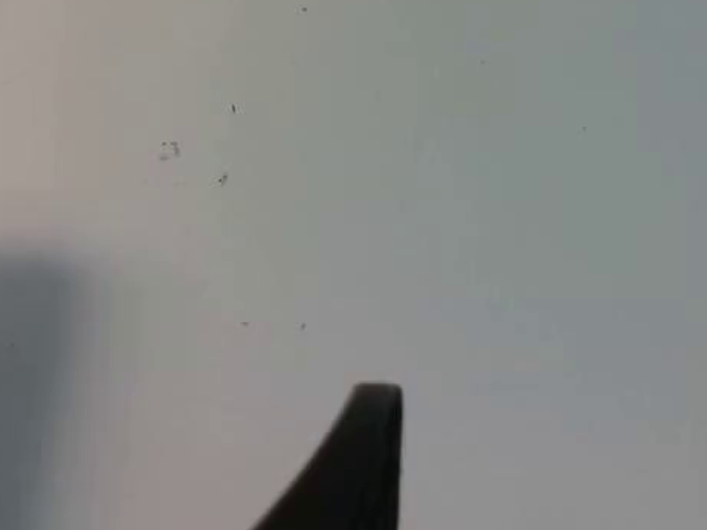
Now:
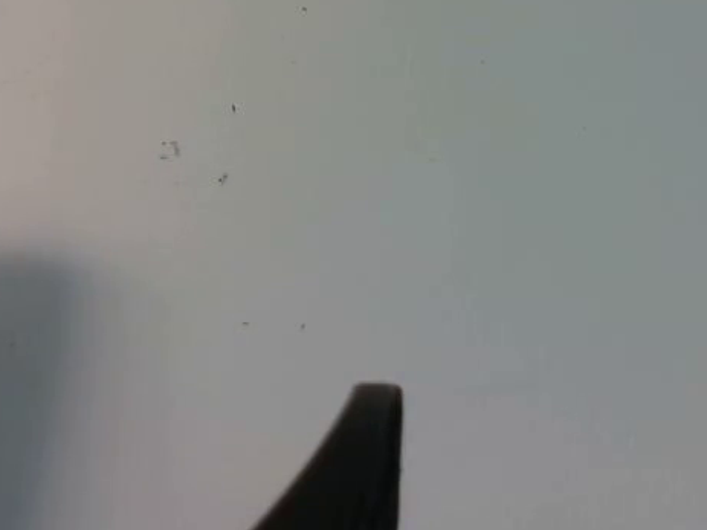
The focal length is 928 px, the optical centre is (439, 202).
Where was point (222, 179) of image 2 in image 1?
[222, 179]
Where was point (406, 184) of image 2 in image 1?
[407, 184]
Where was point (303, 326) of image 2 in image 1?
[302, 327]
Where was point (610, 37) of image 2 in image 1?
[610, 37]
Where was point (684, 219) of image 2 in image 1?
[685, 220]
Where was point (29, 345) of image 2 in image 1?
[28, 347]
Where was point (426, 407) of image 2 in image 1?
[427, 408]
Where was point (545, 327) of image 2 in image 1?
[546, 328]
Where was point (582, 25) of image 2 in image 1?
[582, 25]
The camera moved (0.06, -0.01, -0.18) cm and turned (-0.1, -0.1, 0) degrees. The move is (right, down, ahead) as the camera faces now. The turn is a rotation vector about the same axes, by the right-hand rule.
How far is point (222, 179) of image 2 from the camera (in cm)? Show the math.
Same point in image 1: (222, 179)
Lens distortion: small
Corrected for the turn = (222, 179) rotated by (0.1, 0.1, 0) degrees = (224, 177)
Parallax in x = 224 - 222 = 2 px, too small to triangulate
Estimated depth: about 50.1 cm
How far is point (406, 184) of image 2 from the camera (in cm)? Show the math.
Same point in image 1: (407, 184)
Lens distortion: small
Corrected for the turn = (407, 184) rotated by (0.1, 0.1, 0) degrees = (409, 182)
Parallax in x = 409 - 406 = 3 px, too small to triangulate
Estimated depth: about 50.2 cm
